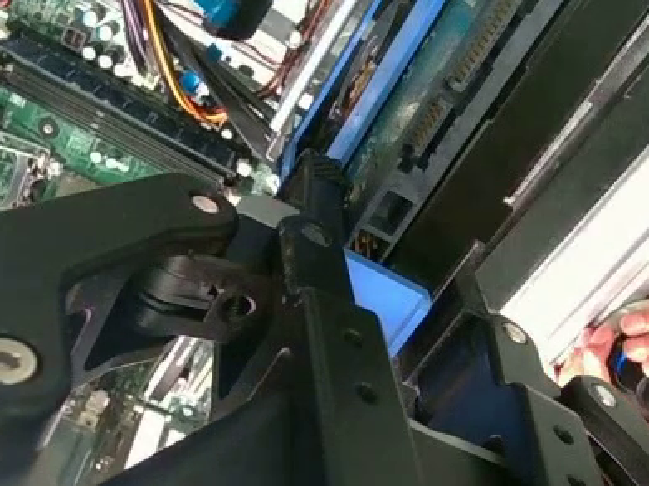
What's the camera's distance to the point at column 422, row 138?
13.0 centimetres
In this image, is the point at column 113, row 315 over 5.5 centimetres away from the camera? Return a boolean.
true
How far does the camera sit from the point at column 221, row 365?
11.1 centimetres
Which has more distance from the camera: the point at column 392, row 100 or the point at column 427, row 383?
the point at column 392, row 100
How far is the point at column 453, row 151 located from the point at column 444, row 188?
0.8 centimetres
